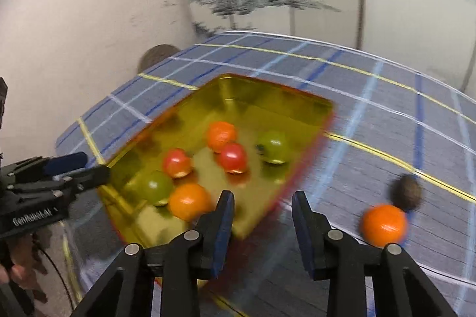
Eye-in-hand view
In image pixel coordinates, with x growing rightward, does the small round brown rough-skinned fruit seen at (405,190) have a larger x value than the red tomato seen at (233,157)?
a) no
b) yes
b)
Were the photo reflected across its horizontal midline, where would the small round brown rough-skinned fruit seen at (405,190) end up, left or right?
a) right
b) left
a)
